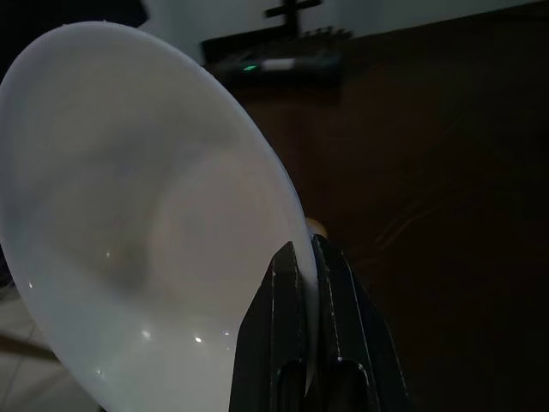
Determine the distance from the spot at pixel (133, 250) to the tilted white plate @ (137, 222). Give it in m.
about 0.014 meters

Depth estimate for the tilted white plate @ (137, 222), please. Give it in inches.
about 6.0 inches

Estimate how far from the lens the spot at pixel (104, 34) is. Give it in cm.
about 8.8 centimeters

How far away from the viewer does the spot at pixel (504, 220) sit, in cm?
about 26.9 centimeters

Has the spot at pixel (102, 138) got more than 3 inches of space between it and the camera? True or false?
true

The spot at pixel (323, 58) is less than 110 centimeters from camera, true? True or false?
true

